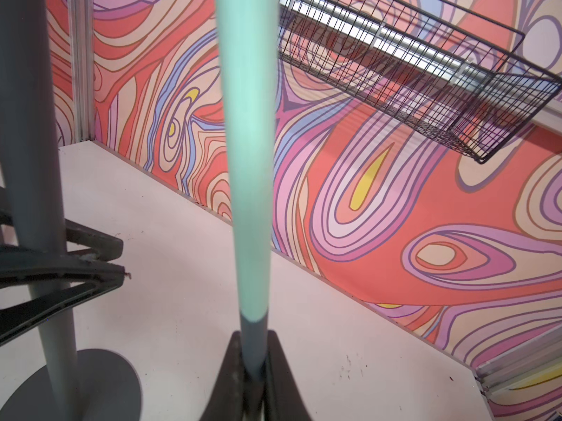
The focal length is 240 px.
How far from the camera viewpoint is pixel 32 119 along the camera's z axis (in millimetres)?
75

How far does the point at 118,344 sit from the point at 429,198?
1.989 ft

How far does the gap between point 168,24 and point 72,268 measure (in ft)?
1.898

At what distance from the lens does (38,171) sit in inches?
3.33

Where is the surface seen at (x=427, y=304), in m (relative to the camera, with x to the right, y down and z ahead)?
(0.345, 0.211, 0.618)

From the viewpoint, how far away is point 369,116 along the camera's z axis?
494 millimetres

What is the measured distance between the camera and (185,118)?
0.569 meters

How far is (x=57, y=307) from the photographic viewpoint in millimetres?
119

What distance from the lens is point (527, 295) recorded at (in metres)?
0.555

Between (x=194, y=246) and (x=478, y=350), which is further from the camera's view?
(x=478, y=350)

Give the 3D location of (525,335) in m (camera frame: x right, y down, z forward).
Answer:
(0.526, 0.255, 0.591)

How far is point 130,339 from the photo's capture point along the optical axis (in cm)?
31.8

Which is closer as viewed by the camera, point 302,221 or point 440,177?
point 440,177

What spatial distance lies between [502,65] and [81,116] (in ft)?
3.016

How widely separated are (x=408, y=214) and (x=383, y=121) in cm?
19.5

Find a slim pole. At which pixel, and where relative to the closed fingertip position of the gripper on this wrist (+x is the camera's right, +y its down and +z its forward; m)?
(24, 146), offset (-0.086, -0.073, -0.017)

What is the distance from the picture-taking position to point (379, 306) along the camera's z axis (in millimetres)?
649

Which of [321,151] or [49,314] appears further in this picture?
[321,151]
